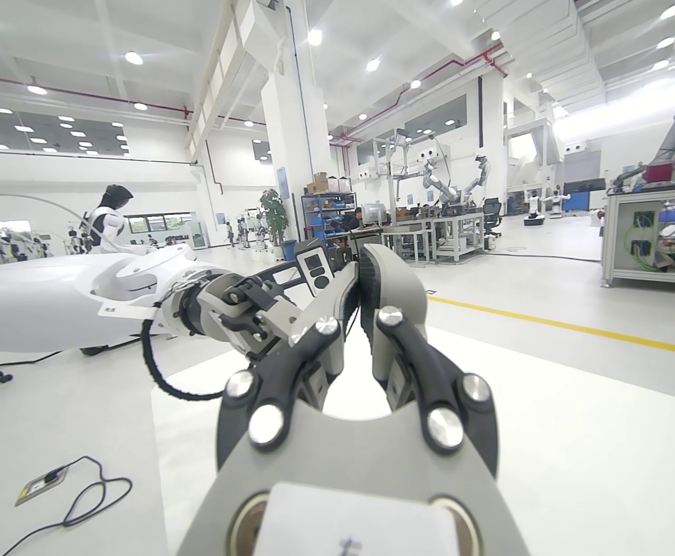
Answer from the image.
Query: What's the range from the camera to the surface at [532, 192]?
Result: The camera is 608.4cm from the surface at [532, 192].
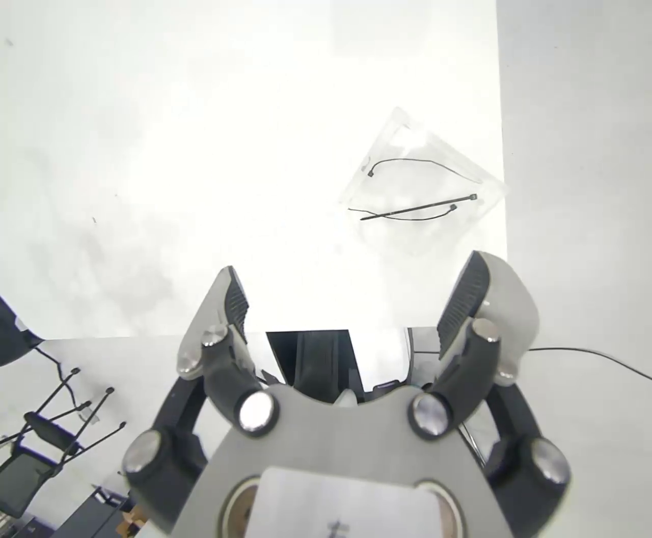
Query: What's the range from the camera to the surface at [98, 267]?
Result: The camera is 37.8cm from the surface at [98, 267].
